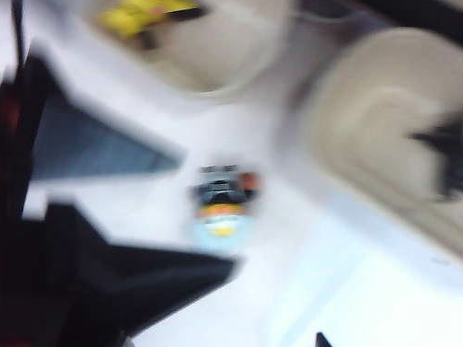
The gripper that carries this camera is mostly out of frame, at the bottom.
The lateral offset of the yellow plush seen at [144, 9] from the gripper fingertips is 9.7 cm to the left.
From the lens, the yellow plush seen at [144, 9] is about 34.8 cm away.
